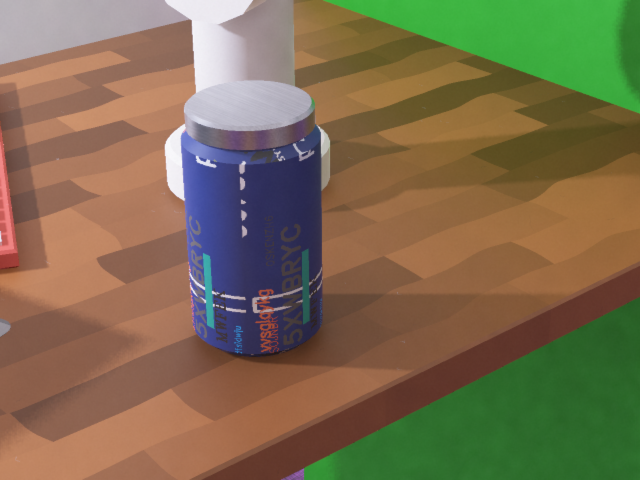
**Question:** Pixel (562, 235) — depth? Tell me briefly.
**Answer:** Its depth is about 85.7 centimetres.

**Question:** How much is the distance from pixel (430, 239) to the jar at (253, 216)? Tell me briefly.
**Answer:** Estimated: 21.2 centimetres.

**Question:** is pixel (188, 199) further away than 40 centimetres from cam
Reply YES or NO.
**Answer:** YES

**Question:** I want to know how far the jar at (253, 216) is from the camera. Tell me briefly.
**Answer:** Close to 67.5 centimetres.

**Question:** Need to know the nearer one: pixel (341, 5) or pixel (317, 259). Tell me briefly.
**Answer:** That's pixel (317, 259).

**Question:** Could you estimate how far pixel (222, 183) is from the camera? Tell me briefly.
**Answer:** Looks like 66.8 centimetres.

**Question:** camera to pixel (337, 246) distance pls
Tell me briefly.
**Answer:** That's 84.6 centimetres.

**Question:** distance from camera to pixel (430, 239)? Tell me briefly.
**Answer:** I'd say 85.4 centimetres.

